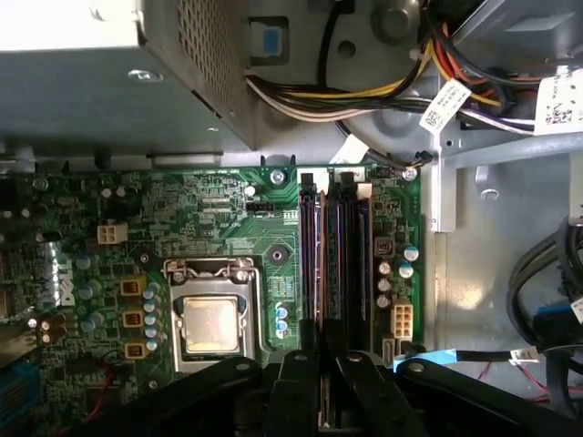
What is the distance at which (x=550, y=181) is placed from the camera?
21.3cm

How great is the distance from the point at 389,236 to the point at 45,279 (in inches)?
7.74

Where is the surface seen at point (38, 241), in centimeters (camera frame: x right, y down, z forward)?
(-13.7, 1.0, 19.3)

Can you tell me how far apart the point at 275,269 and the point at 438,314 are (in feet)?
0.34

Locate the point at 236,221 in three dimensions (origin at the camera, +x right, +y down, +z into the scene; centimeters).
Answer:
(-3.1, 0.0, 20.0)

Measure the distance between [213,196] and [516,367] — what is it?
0.692 ft

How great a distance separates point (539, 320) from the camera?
21.3 centimetres

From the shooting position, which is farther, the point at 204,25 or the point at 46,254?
the point at 46,254

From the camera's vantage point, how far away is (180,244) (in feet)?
0.66

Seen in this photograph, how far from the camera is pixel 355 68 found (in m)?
0.20

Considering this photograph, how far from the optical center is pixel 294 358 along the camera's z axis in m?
0.12

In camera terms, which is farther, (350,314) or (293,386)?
(350,314)

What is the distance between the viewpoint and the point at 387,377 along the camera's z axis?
0.334 ft

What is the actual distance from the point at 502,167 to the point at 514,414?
17.0 centimetres

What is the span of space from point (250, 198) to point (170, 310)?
3.05 inches

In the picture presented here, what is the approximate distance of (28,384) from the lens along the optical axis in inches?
7.97

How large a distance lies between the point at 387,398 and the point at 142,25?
0.301 feet

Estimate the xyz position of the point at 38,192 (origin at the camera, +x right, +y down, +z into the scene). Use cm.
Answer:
(-14.2, -1.7, 19.9)

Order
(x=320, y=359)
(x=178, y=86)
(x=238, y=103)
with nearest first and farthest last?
(x=178, y=86) → (x=320, y=359) → (x=238, y=103)

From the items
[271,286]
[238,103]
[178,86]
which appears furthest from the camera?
[271,286]

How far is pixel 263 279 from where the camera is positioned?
0.664ft

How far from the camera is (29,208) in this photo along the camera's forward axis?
195 millimetres

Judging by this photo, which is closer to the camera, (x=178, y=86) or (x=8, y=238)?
(x=178, y=86)
